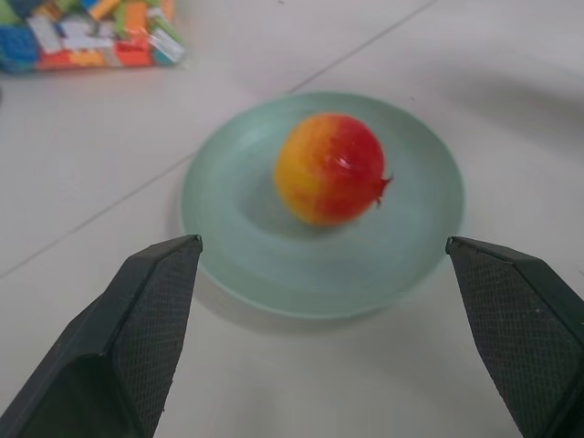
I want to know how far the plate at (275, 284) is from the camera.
Roughly 22.3 cm from the viewpoint.

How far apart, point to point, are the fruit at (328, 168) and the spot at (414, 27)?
approx 28.1 cm

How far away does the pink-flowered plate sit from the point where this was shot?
There isn't a pink-flowered plate in this view.

